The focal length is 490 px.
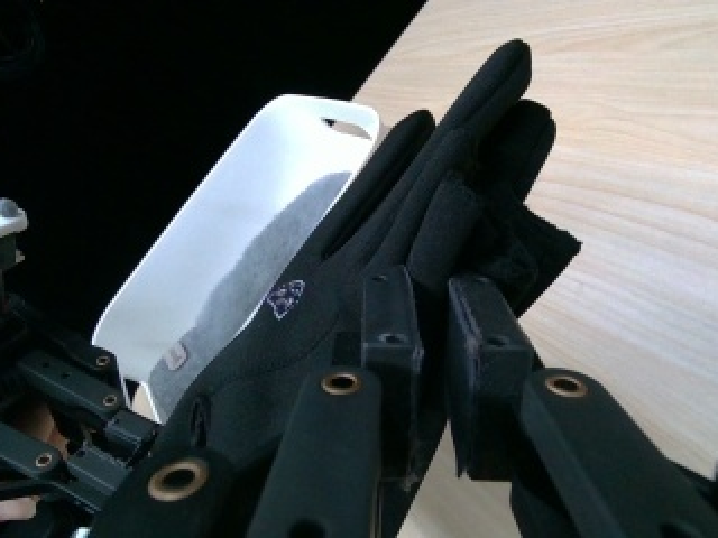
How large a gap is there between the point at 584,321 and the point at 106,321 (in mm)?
386

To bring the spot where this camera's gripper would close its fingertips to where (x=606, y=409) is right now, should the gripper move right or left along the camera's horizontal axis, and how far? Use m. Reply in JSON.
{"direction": "right", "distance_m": 0.018}

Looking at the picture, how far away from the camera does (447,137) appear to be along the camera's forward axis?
0.369 ft

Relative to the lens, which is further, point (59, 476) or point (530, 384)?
point (59, 476)

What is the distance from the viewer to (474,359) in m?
0.073

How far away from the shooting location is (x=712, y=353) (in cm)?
21.4

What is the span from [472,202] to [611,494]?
2.46 inches

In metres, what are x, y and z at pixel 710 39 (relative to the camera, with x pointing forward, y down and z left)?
(0.298, -0.145, -0.222)

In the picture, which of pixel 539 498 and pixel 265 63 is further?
pixel 265 63

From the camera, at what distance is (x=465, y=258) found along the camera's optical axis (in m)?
0.105

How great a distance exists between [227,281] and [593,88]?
0.306m

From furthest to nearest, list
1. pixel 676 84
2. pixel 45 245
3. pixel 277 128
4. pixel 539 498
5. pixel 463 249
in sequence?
1. pixel 45 245
2. pixel 277 128
3. pixel 676 84
4. pixel 463 249
5. pixel 539 498

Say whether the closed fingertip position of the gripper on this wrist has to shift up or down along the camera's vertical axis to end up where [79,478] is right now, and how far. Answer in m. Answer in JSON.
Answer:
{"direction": "down", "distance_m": 0.068}

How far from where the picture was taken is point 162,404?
34.4cm

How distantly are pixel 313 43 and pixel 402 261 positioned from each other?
42.10 inches

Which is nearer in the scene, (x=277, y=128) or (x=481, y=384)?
(x=481, y=384)

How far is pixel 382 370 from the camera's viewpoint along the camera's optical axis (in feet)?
0.244

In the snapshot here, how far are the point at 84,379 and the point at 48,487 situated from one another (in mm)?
43

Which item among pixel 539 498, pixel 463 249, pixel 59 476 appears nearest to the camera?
pixel 539 498

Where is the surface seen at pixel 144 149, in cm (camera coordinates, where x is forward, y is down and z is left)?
(98.6, -24.0, 42.7)

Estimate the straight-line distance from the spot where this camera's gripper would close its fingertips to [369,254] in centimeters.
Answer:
1.8

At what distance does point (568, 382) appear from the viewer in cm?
6.7

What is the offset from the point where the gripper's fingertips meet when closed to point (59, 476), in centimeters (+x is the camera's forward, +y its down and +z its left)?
(6.4, 6.7, 11.9)

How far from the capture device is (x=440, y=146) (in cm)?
11.3

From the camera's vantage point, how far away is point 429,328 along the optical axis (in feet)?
0.322

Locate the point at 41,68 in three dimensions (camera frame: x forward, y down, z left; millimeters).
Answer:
(865, -351, 553)

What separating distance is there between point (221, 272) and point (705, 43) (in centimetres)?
42.4
